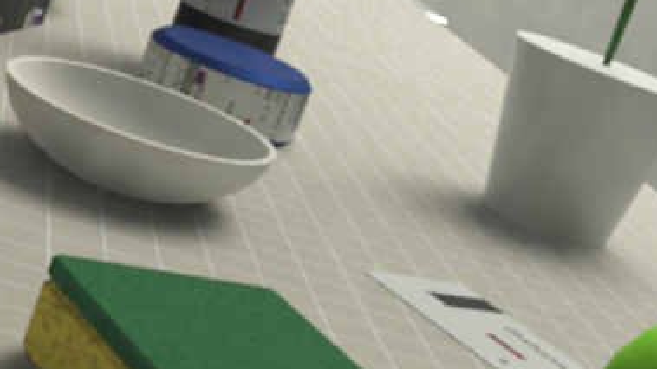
Looking at the bowl @ (137,116) and point (118,155), what sits nearer the lens is point (118,155).
From the camera's viewpoint, the farther of point (409,342) and the can @ (229,80) is the can @ (229,80).
Judging by eye, point (224,116) is 67 centimetres from the camera.
The photo places point (134,342) at a depth of 38 centimetres.
Straight-line distance, the bowl @ (137,116) to the can @ (229,80): 9 centimetres.
The direct distance between point (409,342) and point (118,155) works out to 12 centimetres.
The vector from point (635,258) to point (574,54) has a length of 11 centimetres.
The distance between the lens and point (574,54) is 84 centimetres.
